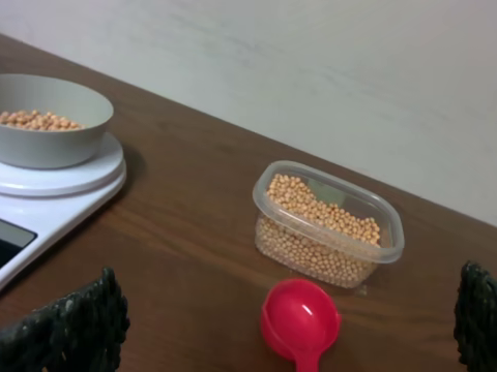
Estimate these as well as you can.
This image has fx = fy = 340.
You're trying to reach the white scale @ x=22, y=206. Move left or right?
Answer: left
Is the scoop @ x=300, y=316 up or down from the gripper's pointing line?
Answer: down
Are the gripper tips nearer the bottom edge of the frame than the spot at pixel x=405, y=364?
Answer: no
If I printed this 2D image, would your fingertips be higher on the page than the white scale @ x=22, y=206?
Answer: no
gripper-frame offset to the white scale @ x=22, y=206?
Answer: left: 22.3 cm, down: 6.3 cm, forward: 17.5 cm
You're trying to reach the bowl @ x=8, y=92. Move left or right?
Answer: left
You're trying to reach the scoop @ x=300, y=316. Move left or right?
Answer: right
